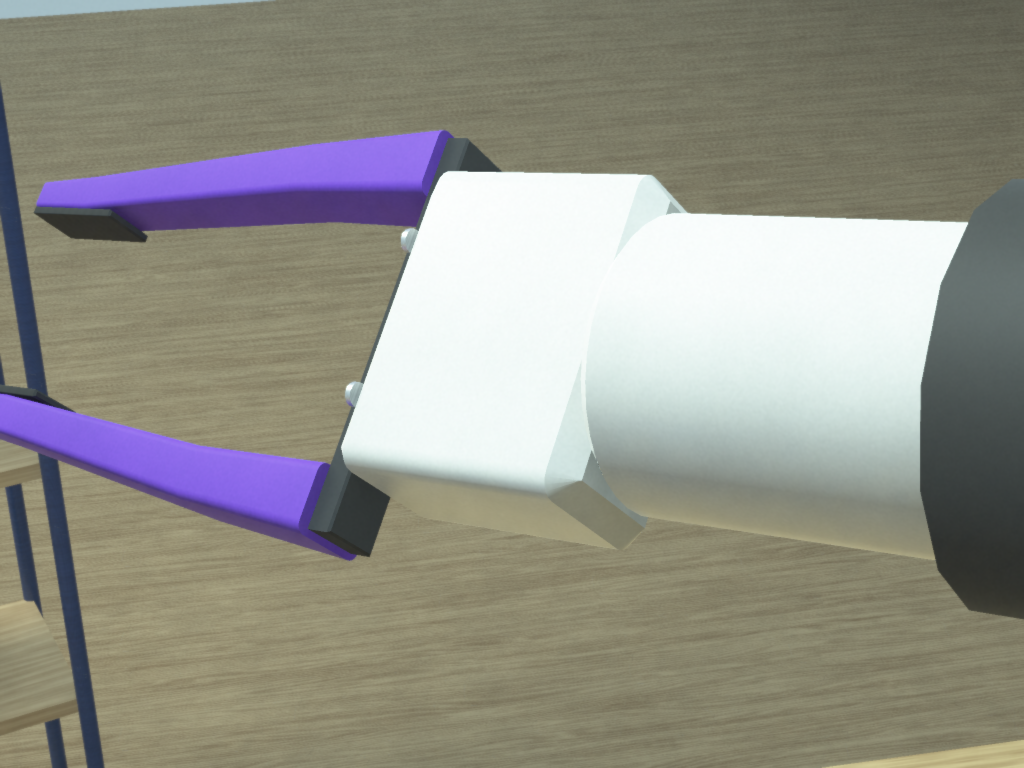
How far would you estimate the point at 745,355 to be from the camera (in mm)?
293

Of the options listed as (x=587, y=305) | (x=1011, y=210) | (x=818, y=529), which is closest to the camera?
(x=1011, y=210)

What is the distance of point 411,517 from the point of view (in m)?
2.275

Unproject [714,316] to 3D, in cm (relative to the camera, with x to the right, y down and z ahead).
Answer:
(3.3, -1.1, 29.8)

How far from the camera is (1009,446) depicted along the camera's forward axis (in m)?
0.260

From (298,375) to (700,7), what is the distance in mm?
2202

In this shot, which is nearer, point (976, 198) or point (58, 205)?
point (58, 205)

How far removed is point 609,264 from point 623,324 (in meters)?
0.025

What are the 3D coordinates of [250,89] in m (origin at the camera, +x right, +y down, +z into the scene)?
(-0.572, -0.644, 3.952)

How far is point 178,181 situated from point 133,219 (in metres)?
0.022

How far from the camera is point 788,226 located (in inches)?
12.12

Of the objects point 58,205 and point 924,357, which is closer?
point 924,357

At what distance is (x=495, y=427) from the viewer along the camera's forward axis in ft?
1.076

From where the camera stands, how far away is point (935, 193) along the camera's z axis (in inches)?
128.90

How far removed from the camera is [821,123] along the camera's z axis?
3650 millimetres

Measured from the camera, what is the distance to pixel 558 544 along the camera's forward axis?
7.247ft

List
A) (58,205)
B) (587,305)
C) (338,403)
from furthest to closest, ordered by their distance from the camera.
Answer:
(338,403) → (58,205) → (587,305)

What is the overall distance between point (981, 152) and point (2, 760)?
7.573 feet

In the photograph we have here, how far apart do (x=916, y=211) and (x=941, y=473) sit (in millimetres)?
3016

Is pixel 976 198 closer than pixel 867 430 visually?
No

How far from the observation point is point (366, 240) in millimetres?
3130

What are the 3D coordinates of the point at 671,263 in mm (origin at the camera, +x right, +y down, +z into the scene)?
(27, -21, 309)

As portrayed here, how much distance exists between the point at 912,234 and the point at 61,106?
3768 mm
